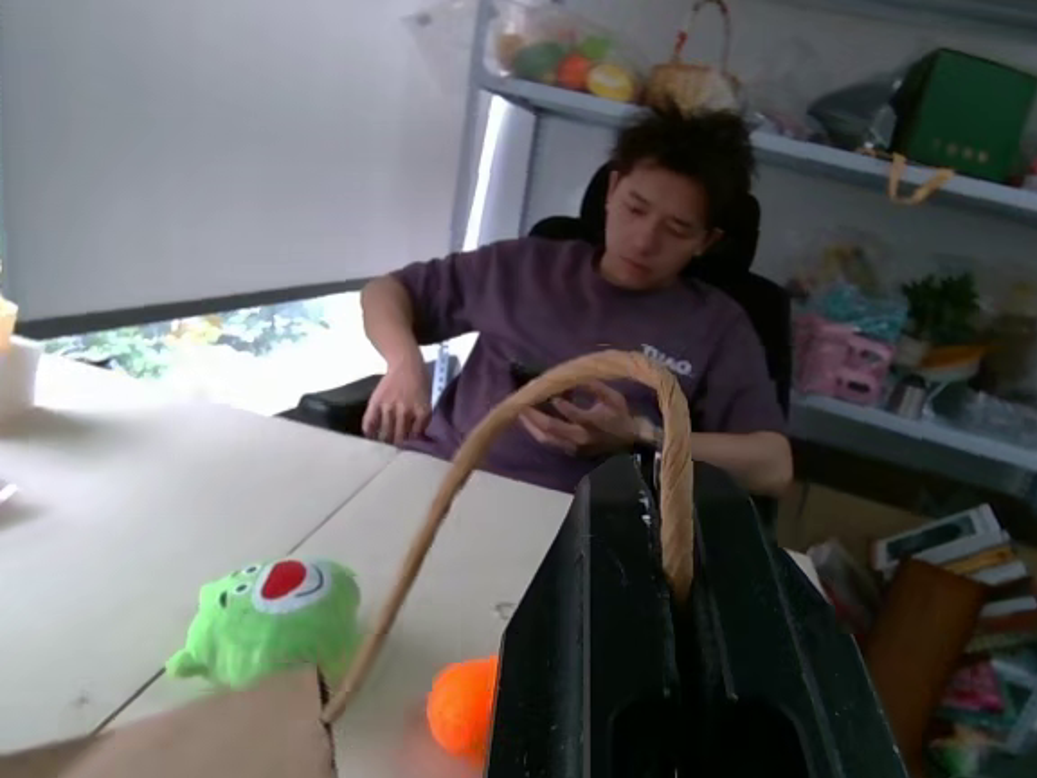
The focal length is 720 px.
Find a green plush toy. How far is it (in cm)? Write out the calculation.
Position in the image: (274, 616)
Endpoints: (189, 628), (354, 618)
Span in the image = √((354 − 189)² + (628 − 618)²) = 165 px
Real span ≈ 8.0 cm
Distance from the camera = focal length × real span ÷ span in the image = 720 × 8.0 ÷ 165 = 34.9 cm
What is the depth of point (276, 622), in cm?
35.2
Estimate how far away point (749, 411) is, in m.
1.026
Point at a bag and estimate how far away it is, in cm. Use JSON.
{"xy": [686, 85], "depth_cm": 134.3}
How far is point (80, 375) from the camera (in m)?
0.691
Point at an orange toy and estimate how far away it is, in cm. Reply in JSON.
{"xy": [461, 694], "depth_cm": 34.4}
